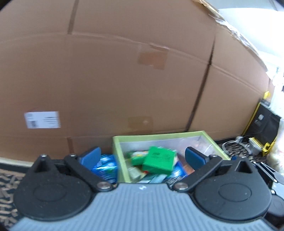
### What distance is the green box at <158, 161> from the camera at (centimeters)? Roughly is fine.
28 cm.

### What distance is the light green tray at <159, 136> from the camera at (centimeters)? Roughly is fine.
34 cm.

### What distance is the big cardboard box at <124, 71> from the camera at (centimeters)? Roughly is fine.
24 cm.

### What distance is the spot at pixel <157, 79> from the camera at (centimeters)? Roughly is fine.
28 cm.

